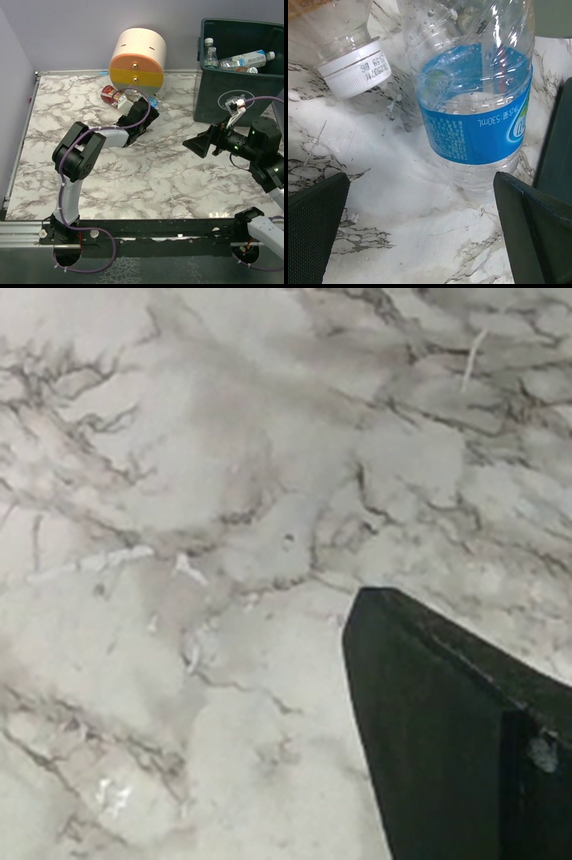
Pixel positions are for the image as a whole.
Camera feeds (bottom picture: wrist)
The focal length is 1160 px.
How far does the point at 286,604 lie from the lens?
443mm

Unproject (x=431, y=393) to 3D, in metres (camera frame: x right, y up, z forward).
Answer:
(0.052, 0.068, 0.444)

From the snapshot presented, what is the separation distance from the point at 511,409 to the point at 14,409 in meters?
0.225

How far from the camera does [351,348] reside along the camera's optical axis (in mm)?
464

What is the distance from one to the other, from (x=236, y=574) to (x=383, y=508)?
6.2 cm

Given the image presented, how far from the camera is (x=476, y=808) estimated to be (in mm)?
113

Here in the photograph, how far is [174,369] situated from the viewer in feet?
1.626

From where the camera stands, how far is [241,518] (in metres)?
0.460

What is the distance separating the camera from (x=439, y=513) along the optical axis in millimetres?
430

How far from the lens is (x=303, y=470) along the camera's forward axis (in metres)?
0.456

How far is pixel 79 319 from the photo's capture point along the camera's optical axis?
52.6 centimetres

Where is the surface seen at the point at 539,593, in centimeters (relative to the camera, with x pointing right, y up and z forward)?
(8.1, -0.6, 40.9)
